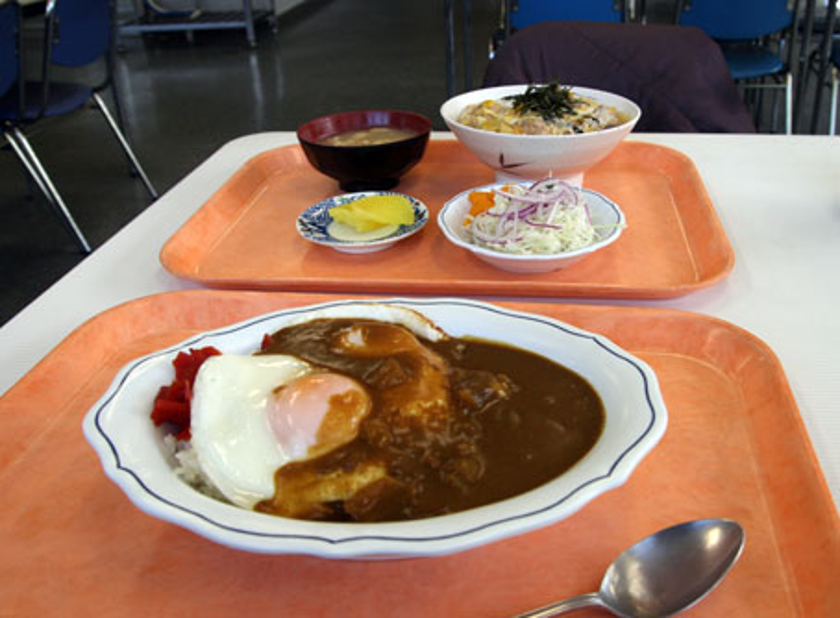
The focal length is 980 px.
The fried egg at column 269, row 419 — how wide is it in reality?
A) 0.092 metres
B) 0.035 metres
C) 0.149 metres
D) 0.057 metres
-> A
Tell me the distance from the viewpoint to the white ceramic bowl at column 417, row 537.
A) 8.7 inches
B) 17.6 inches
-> B
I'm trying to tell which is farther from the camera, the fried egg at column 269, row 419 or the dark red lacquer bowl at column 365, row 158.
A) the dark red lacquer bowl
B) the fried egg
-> A
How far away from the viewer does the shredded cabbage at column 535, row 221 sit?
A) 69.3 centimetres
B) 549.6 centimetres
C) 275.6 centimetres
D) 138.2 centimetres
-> A
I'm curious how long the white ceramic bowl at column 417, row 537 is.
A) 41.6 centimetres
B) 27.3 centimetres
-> B
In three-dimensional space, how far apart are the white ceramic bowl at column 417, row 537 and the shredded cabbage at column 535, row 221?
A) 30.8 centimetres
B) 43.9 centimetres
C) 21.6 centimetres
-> A
